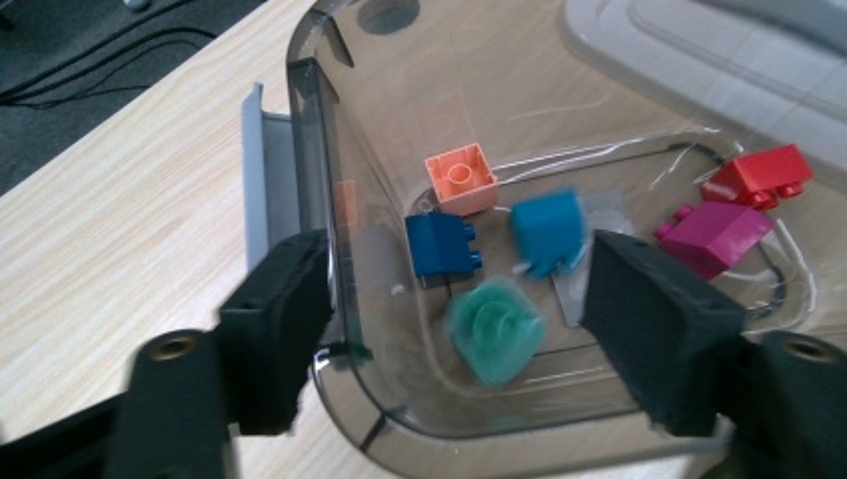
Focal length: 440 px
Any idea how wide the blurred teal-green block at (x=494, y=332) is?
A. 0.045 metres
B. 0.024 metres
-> A
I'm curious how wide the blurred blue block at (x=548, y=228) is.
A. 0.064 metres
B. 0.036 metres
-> B
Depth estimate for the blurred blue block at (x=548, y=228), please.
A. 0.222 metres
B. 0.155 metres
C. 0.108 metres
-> A
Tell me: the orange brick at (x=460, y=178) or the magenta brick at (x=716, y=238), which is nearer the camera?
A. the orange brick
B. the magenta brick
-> B
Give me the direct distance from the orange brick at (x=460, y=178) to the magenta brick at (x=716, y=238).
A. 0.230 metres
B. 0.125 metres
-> B
